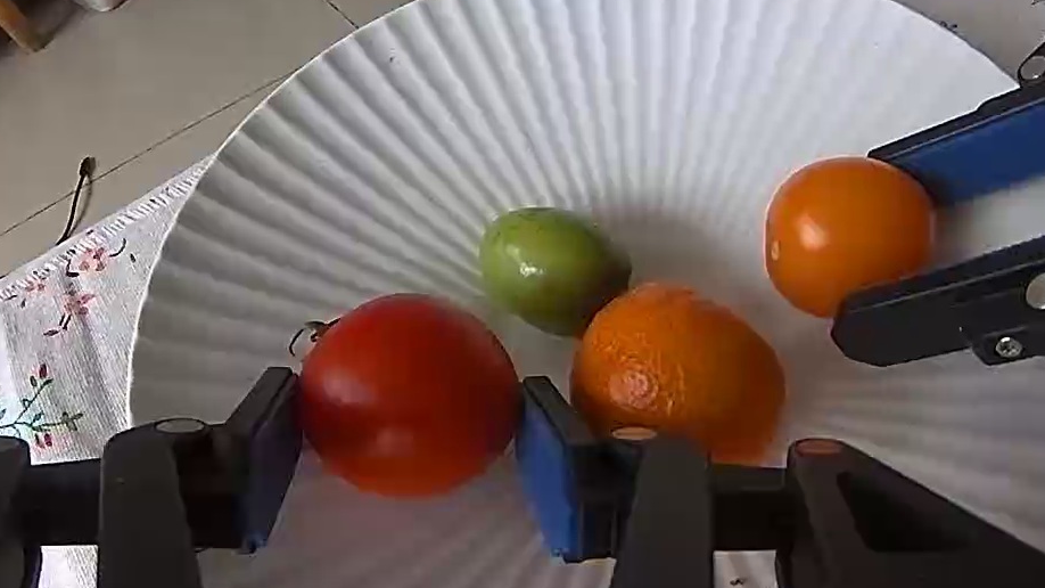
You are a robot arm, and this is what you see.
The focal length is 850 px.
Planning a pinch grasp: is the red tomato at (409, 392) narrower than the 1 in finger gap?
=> no
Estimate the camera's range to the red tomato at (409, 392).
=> 5.4 in or so.
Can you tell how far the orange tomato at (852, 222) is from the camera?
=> 5.6 in from the camera.
